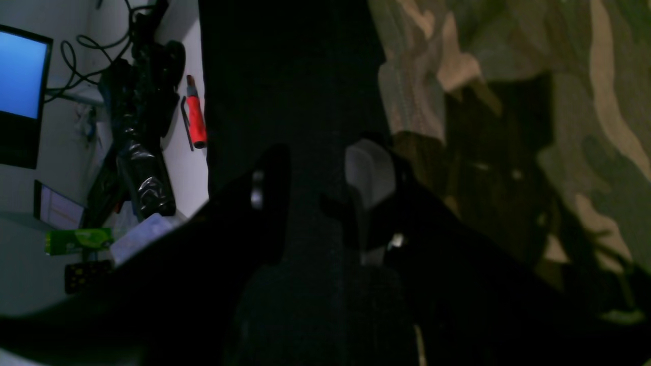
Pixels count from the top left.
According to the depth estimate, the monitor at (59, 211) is 38.3 in from the camera.
